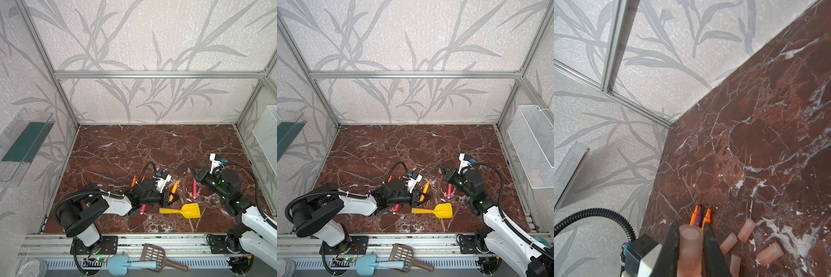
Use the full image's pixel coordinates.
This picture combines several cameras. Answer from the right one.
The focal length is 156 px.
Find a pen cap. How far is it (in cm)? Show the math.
Pixel: (688, 249)
Endpoints: (679, 250), (702, 251)
Size in the image = sqrt((702 - 679)**2 + (251 - 250)**2) = 23 px
Physical size ~ 1.0 cm
Distance from the camera = focal length * physical size / size in the image = 156 * 1.0 / 23 = 6.8 cm
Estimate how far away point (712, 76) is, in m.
0.620
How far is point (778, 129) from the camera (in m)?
0.301
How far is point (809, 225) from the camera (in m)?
0.207
